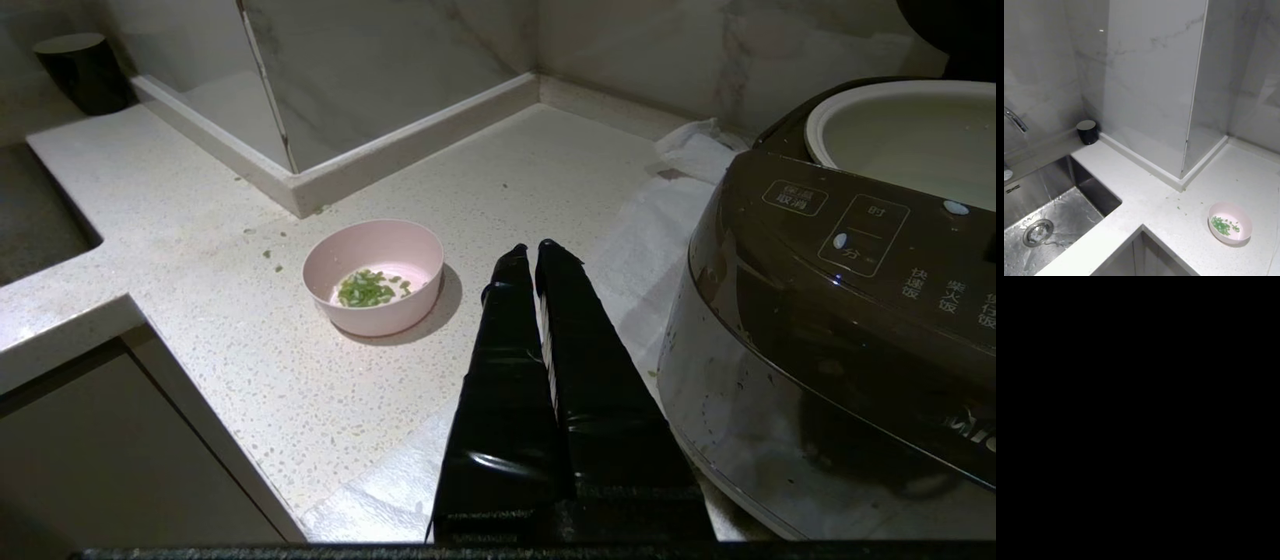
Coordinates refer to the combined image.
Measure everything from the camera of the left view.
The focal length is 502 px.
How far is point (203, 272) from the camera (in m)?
0.49
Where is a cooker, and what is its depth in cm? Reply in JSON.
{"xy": [818, 311], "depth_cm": 17.6}
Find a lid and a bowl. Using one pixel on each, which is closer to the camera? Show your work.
Lid: at (953, 23), depth ≈ 34.6 cm
Bowl: at (388, 315), depth ≈ 39.2 cm
Comparison: 34.6 < 39.2
Closer to the camera: lid
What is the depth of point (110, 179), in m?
0.62
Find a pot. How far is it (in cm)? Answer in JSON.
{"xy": [896, 140], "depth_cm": 36.9}
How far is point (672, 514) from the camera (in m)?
0.06
